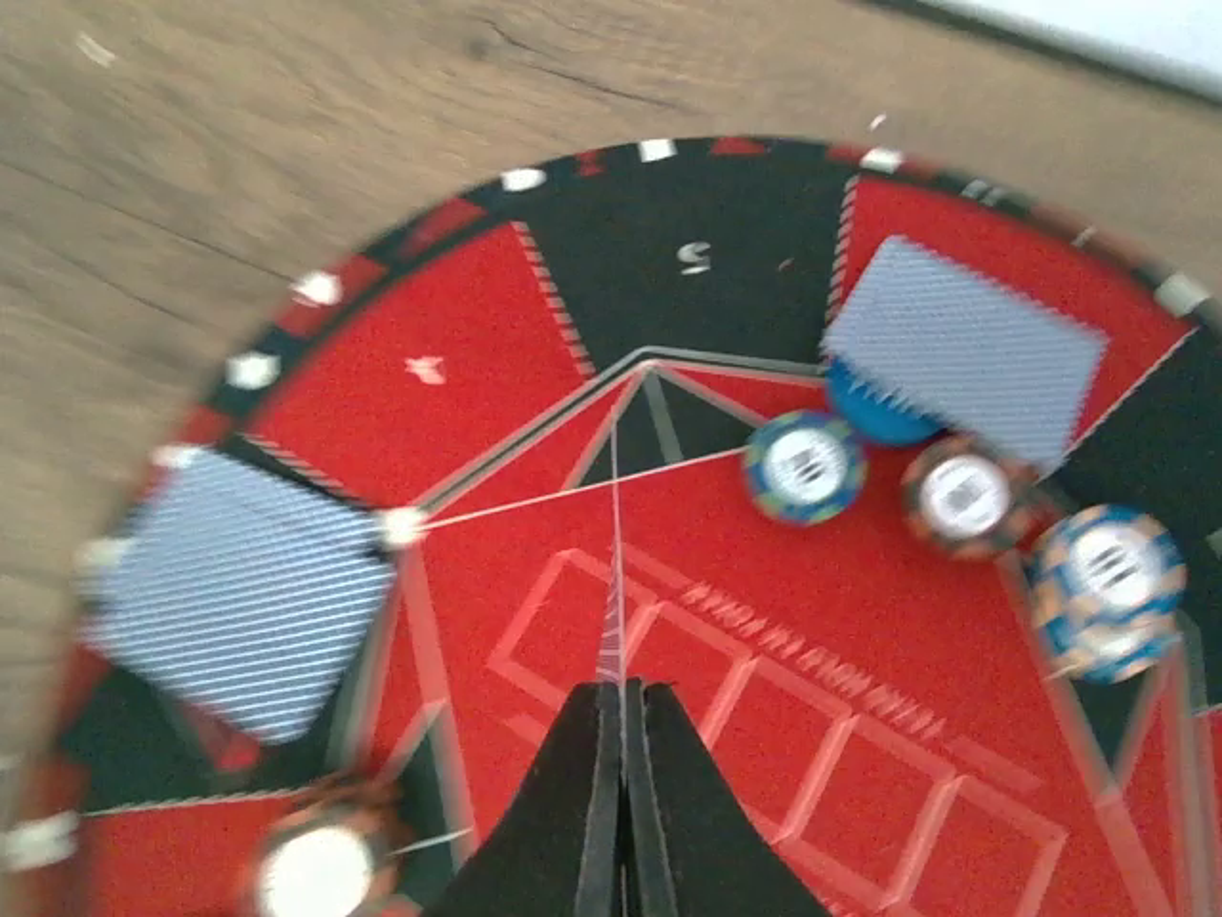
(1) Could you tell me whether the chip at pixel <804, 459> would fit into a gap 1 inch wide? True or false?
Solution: false
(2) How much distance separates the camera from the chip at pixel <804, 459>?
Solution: Roughly 10.3 inches from the viewpoint.
